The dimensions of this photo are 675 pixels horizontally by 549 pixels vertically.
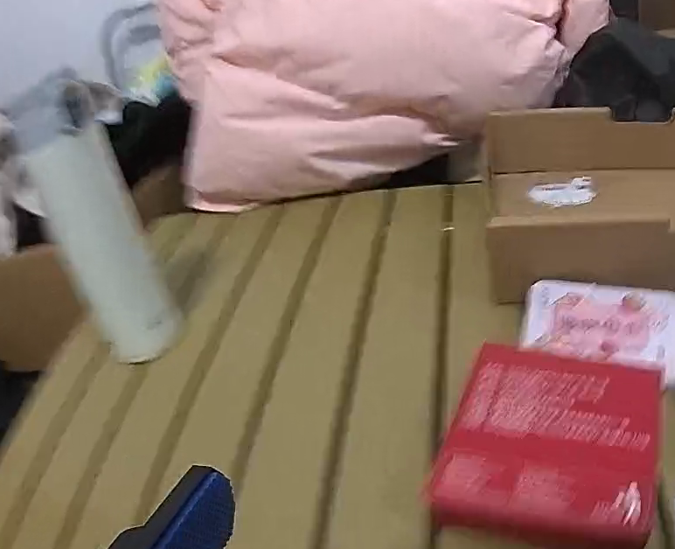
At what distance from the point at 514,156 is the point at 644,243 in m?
0.211

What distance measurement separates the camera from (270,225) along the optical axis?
1.734 feet

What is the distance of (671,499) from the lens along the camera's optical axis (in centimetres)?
20.8

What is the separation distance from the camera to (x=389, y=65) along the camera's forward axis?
45.9 centimetres

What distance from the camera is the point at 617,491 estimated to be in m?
0.190

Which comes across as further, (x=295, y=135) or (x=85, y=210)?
(x=295, y=135)

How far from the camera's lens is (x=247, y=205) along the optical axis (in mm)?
568

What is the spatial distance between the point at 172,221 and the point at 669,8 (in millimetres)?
637

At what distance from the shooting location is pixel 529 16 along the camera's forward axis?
18.31 inches

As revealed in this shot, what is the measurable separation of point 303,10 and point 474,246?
27.3 centimetres

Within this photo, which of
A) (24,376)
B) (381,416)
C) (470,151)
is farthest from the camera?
(24,376)

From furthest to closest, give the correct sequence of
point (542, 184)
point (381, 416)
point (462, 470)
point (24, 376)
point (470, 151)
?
point (24, 376) → point (470, 151) → point (542, 184) → point (381, 416) → point (462, 470)

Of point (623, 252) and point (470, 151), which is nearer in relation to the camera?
point (623, 252)

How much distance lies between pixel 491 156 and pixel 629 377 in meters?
0.300

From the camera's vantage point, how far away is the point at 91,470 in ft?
1.050

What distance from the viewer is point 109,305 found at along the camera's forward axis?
37.3cm

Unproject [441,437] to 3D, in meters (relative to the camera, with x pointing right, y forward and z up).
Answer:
(0.055, 0.280, -0.089)

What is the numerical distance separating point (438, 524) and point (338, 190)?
1.230 feet

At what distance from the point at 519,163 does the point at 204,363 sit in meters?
0.337

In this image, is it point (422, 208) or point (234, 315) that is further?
point (422, 208)

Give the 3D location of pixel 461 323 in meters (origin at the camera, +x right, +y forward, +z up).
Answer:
(0.082, 0.350, -0.033)

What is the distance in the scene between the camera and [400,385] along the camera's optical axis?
0.319 metres

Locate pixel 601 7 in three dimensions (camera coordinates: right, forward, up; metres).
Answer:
(0.273, 0.493, 0.305)
